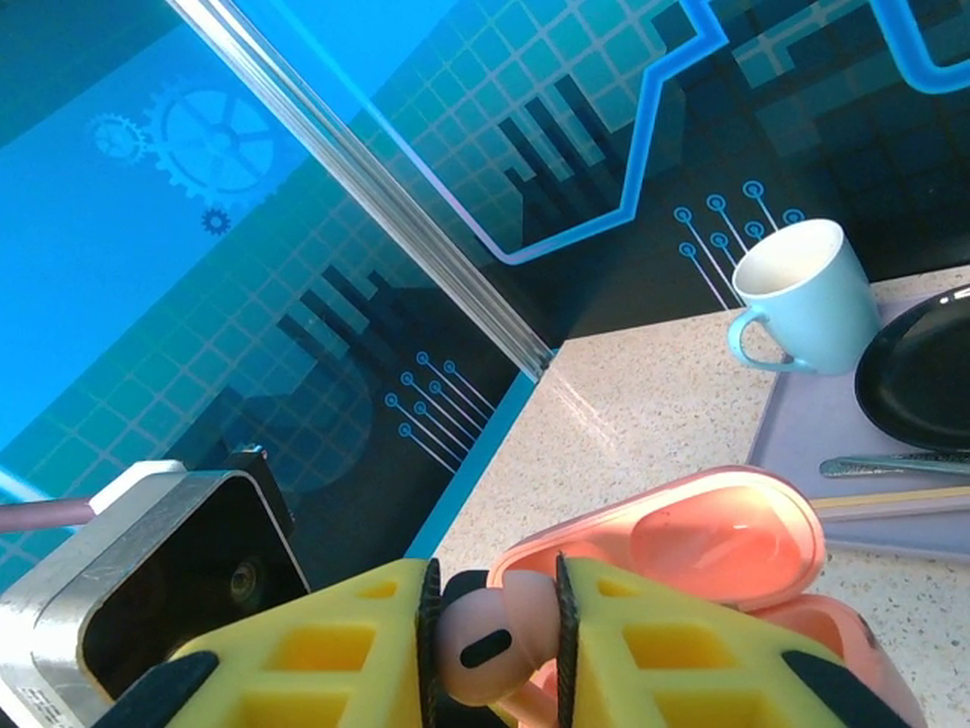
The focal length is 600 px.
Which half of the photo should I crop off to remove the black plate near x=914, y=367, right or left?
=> right
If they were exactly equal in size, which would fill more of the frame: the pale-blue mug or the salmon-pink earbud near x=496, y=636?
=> the salmon-pink earbud
